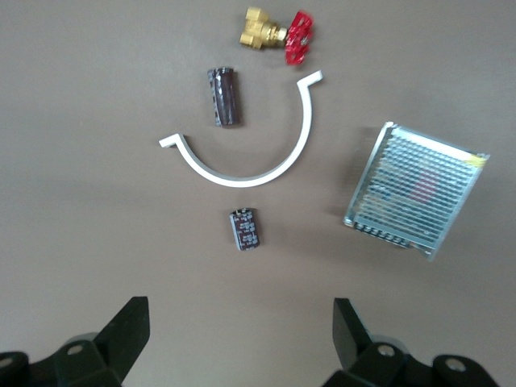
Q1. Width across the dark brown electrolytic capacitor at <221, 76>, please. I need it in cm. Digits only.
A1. 2.4

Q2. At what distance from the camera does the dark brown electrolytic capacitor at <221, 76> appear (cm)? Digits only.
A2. 33.7

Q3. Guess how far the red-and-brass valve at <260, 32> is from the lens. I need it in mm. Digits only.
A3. 325

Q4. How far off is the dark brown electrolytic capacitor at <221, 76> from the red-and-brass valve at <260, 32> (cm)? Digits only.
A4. 6.1

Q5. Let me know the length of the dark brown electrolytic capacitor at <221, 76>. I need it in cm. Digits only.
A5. 6.0

